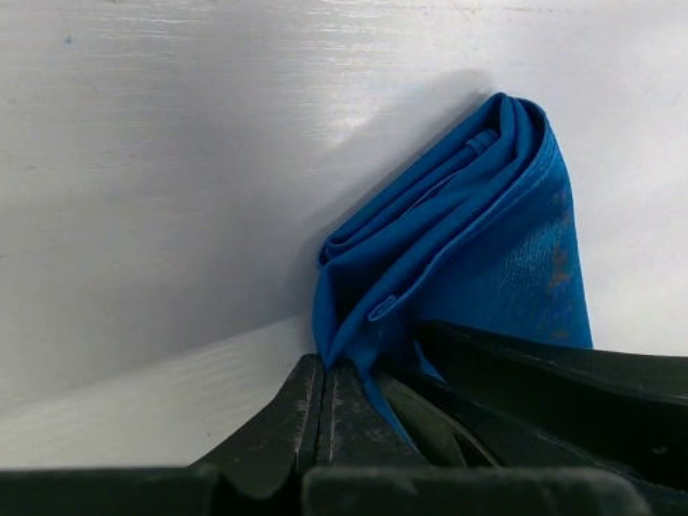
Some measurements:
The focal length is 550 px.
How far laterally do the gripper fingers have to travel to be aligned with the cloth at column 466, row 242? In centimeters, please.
Right 3.9 cm.

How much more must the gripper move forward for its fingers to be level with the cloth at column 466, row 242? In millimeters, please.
30 mm.

